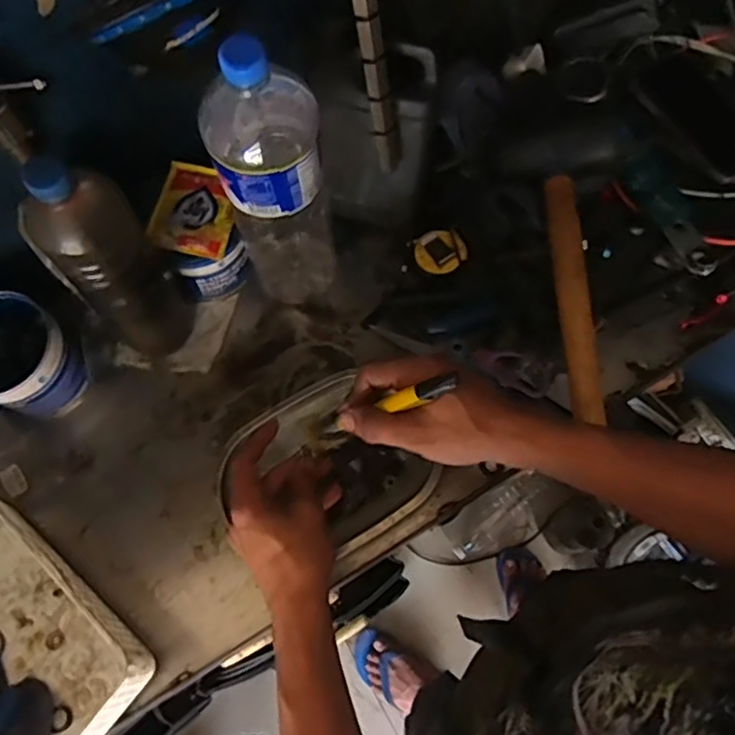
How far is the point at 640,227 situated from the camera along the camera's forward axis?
61.5 cm

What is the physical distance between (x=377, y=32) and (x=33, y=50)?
0.256 m

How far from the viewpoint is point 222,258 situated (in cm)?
59.4

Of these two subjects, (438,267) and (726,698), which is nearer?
(726,698)

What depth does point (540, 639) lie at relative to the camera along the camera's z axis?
18.61 inches

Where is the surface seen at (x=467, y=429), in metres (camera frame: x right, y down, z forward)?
(0.072, 0.044, 0.441)

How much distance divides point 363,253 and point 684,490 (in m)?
0.397

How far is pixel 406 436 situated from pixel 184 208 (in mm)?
329

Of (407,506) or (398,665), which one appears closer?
(407,506)

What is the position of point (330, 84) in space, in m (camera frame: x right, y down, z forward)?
(-0.035, -0.269, 0.588)

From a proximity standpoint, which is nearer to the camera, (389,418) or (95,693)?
(389,418)

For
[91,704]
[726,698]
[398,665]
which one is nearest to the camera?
[726,698]

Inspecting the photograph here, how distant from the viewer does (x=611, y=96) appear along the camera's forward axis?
24.11 inches

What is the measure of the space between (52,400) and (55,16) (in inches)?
13.62

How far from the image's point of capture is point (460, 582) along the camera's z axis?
1.349 m

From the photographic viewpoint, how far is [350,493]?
603mm

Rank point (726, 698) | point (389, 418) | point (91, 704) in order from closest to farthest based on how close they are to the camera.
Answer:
point (726, 698) → point (389, 418) → point (91, 704)

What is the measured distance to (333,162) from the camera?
2.113 feet

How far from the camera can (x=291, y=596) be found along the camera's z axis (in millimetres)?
446

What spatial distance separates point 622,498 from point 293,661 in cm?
25.3

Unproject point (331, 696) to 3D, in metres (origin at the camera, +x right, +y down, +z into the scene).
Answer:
(-0.025, 0.223, 0.420)

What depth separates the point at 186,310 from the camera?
2.107 ft

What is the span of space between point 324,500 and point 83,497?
254 millimetres
